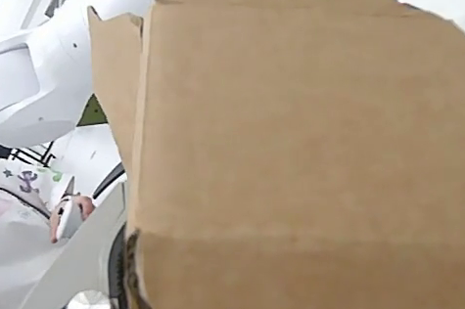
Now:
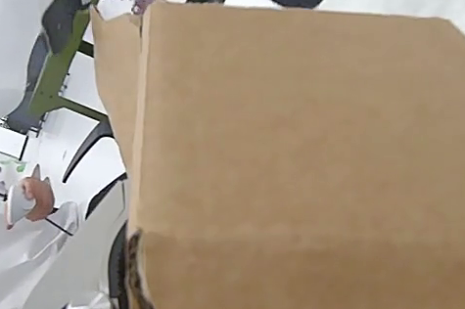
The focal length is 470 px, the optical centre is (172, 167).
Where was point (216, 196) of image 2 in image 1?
moved
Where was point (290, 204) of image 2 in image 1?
moved
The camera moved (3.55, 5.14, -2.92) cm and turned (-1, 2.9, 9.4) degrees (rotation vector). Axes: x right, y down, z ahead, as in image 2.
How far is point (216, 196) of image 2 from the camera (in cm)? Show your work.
In image 1: it moved, so can't triangulate
Depth by eye ≈ 7.1 cm
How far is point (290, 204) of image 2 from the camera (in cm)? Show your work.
In image 1: it moved, so can't triangulate
Depth by eye ≈ 7.0 cm
